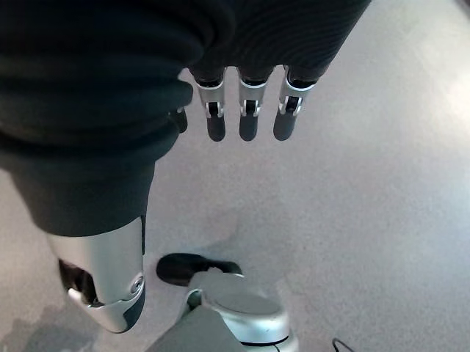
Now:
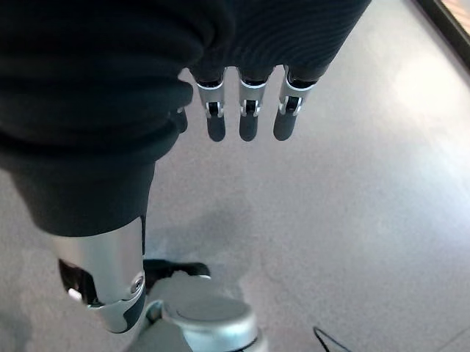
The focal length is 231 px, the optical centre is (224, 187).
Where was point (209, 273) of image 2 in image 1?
[242, 272]
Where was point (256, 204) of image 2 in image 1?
[292, 210]
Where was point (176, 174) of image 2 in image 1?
[215, 176]
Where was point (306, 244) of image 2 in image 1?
[342, 256]
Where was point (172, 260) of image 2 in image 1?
[206, 257]
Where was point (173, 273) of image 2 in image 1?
[209, 268]
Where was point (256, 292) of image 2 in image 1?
[286, 298]
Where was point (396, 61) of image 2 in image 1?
[452, 72]
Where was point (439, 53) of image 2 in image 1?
out of view
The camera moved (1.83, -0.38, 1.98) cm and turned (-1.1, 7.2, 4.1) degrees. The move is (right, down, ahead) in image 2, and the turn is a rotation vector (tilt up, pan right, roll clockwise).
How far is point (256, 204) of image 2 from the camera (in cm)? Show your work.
Same point in image 1: (292, 210)
Lens distortion: small
Without the rotation = (292, 210) rotated by (1.1, -7.2, -4.1) degrees = (263, 201)
Shift in x = 263 - 256 = 7 px, too small to triangulate
Depth by eye ≈ 57.9 cm
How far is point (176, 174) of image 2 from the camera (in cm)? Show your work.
Same point in image 1: (215, 176)
Lens distortion: small
Without the rotation = (215, 176) rotated by (1.1, -7.2, -4.1) degrees = (185, 173)
Shift in x = 185 - 176 = 9 px, too small to triangulate
Depth by eye ≈ 58.0 cm
